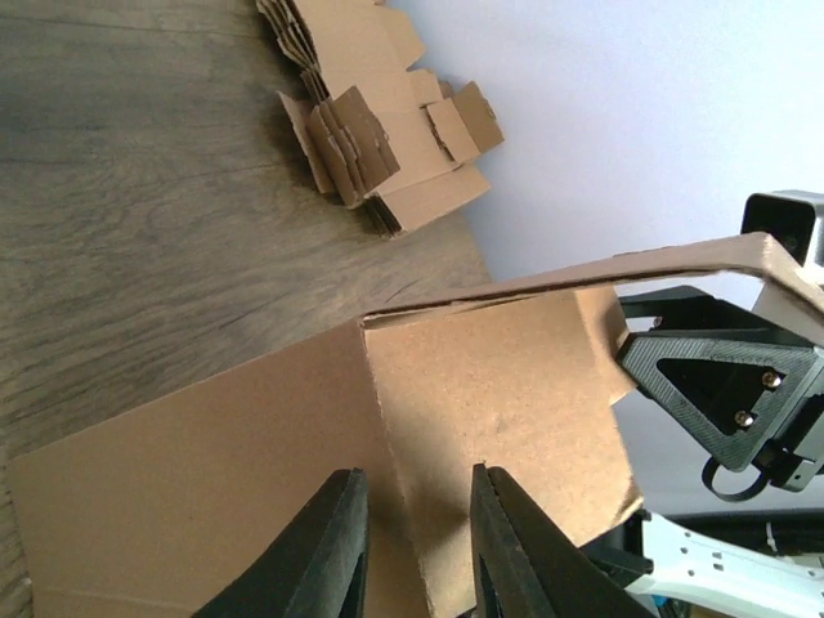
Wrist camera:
**What distance lies between the box at 147,509 and the tips of the gripper in inches? Round it. Format: JSON**
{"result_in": 4}

